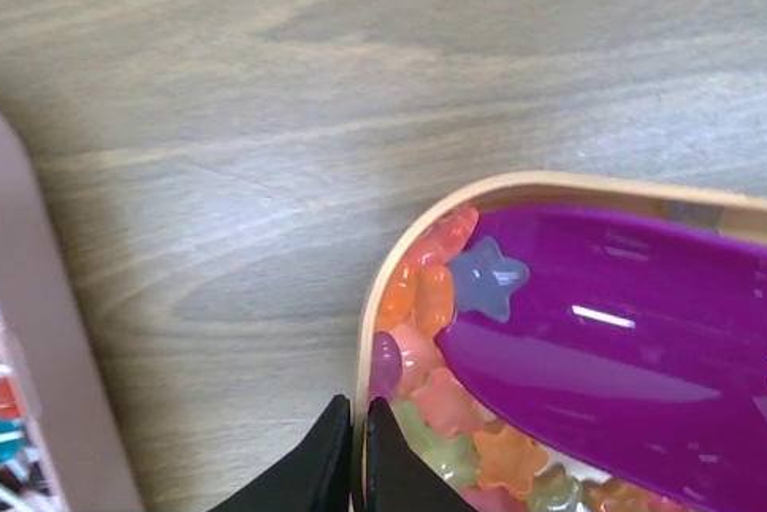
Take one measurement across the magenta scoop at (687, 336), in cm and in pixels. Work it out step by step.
Actual size ≈ 6.9 cm
Edges: (652, 488), (711, 234)
Size in the image = √((711 - 652)² + (488 - 234)²) = 261 px
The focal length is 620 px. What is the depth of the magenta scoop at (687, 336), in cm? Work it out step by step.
Distance = focal length · actual size / size in the image = 620 · 6.9 / 261 = 16.4 cm
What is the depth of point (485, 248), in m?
0.16
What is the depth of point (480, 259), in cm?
15.9
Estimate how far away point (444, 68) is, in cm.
18.1
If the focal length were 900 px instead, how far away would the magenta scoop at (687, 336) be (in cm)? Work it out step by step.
Distance = focal length · actual size / size in the image = 900 · 6.9 / 261 = 23.8 cm
